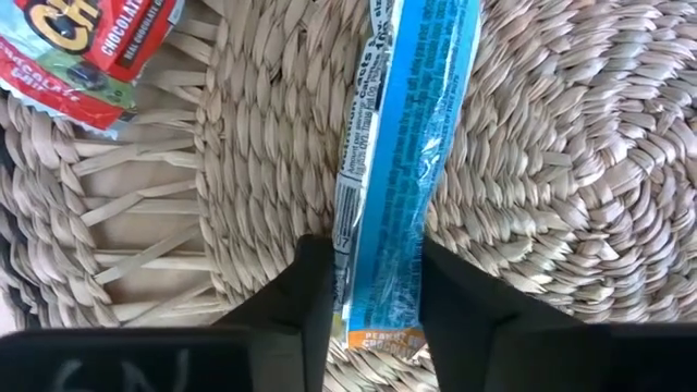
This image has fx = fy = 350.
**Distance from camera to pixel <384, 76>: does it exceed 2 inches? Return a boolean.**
true

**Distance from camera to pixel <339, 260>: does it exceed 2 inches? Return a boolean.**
true

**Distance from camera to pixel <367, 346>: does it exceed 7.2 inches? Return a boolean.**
false

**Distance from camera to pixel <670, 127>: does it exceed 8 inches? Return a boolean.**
false

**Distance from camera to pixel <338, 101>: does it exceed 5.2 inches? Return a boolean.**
false

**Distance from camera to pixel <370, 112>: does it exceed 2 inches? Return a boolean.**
true

